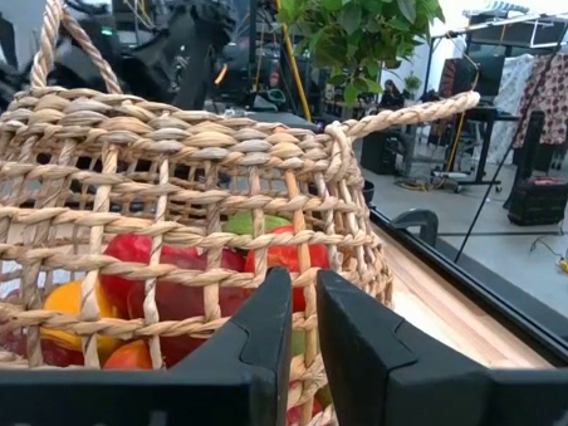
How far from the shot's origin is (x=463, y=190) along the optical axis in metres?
4.989

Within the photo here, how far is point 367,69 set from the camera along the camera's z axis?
59.3 cm

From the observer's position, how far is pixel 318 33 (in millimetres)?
595

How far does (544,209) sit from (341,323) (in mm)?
4436

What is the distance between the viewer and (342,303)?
83mm

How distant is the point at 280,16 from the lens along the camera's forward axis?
2.095 ft

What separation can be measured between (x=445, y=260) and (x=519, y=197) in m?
3.727

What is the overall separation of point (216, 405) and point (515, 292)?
2.958m

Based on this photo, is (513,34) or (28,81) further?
(513,34)

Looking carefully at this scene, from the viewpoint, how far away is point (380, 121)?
25.9 centimetres

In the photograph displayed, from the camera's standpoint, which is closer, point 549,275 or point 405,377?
point 405,377

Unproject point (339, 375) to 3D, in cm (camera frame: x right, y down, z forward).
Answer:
(1.2, 3.4, 8.6)

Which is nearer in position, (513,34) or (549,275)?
(549,275)

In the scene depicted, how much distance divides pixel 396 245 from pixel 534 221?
381.3 centimetres

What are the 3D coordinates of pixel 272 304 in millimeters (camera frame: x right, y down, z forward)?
(-2, 18, 81)

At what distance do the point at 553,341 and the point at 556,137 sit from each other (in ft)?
16.286

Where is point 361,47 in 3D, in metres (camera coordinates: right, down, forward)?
(0.108, -0.233, 0.574)

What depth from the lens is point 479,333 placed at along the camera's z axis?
0.448 metres

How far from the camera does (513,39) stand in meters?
4.669

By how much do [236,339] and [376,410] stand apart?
0.084ft

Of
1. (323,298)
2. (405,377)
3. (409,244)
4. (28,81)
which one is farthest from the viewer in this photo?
(409,244)

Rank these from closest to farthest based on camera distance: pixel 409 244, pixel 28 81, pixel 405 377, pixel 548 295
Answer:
1. pixel 405 377
2. pixel 28 81
3. pixel 409 244
4. pixel 548 295

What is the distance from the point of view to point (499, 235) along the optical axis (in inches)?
141.69
